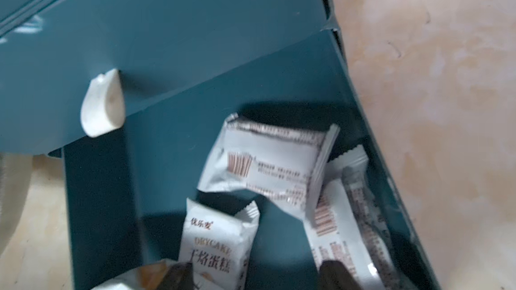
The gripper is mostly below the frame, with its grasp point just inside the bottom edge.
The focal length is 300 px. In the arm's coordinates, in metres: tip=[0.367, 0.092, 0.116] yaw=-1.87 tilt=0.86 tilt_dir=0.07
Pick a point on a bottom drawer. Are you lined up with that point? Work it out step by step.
Bottom drawer: pixel (134, 170)
Going straight down, the gripper lands at: (318, 257)
Gap right in the picture ~ -0.144 m
Gap up in the picture ~ 0.055 m
Picture right, in the arm's axes = (cos(yaw), sin(yaw)) = (cos(-1.87), sin(-1.87)) = (-0.295, -0.956)
Picture up, in the arm's axes = (-sin(yaw), cos(yaw)) = (0.956, -0.295)
Move = gap right * picture right + gap up * picture up = -0.144 * (-0.295, -0.956) + 0.055 * (0.956, -0.295) = (0.095, 0.121) m
Goal = tip + move = (0.367, 0.092) + (0.095, 0.121) = (0.462, 0.213) m
Length of the move = sqrt(0.095**2 + 0.121**2) = 0.154 m
Lined up (within 0.02 m)? 0.154 >= 0.02, so no
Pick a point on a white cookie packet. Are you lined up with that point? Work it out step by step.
White cookie packet: pixel (218, 238)
Going straight down, the gripper lands at: (318, 257)
Gap right in the picture ~ -0.061 m
Gap up in the picture ~ 0.010 m
Picture right, in the arm's axes = (cos(yaw), sin(yaw)) = (cos(-1.87), sin(-1.87)) = (-0.295, -0.956)
Picture up, in the arm's axes = (-sin(yaw), cos(yaw)) = (0.956, -0.295)
Move = gap right * picture right + gap up * picture up = -0.061 * (-0.295, -0.956) + 0.010 * (0.956, -0.295) = (0.028, 0.055) m
Goal = tip + move = (0.367, 0.092) + (0.028, 0.055) = (0.395, 0.147) m
Length of the move = sqrt(0.028**2 + 0.055**2) = 0.062 m
Lined up (within 0.02 m)? 0.062 >= 0.02, so no
